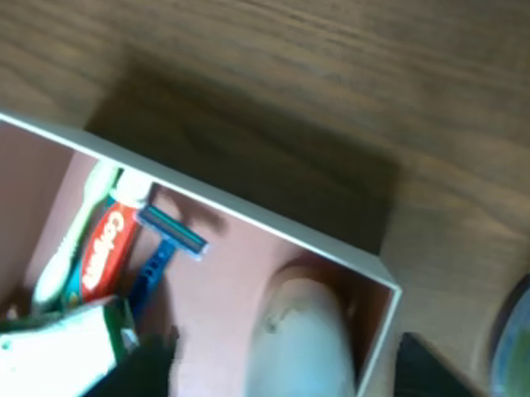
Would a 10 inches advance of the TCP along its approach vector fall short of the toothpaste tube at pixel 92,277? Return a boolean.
false
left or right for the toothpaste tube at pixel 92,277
Left.
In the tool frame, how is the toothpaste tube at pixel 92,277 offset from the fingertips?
Left 4.1 inches, down 3.7 inches, forward 6.5 inches.
